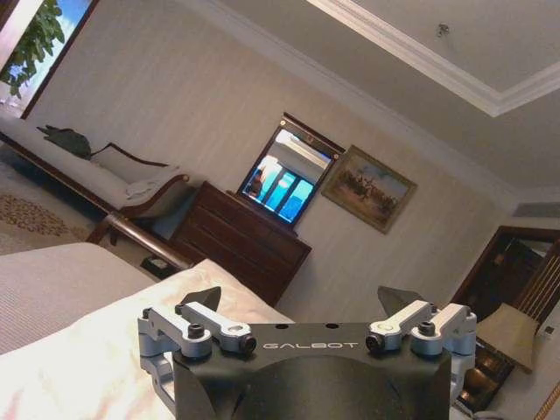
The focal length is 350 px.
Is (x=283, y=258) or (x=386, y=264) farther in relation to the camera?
(x=386, y=264)

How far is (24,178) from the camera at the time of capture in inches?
120.11

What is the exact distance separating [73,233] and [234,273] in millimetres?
1319

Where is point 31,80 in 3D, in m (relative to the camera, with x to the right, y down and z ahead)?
(-3.129, -1.669, 4.318)

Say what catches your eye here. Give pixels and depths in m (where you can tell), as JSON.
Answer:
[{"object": "dark dresser", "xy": [241, 241], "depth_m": 3.098}, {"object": "mirror", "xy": [284, 179]}]

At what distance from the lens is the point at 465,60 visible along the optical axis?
7.837 feet

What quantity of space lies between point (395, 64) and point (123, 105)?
2.69 metres

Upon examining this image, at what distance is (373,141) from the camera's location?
355.6 cm

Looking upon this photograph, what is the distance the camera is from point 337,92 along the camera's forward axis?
355.7 centimetres

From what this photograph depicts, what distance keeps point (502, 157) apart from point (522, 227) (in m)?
0.68

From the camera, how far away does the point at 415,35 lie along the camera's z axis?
2.46 meters

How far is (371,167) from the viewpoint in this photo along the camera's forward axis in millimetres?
3552

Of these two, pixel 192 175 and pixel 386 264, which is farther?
pixel 386 264

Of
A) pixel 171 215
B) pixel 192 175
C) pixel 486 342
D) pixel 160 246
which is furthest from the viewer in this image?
pixel 171 215

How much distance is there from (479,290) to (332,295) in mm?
1416

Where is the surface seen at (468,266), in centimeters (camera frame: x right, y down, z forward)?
(194.5, 54.4, 355.1)

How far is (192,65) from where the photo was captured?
11.774 feet

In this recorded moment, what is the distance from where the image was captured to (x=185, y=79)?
11.784ft
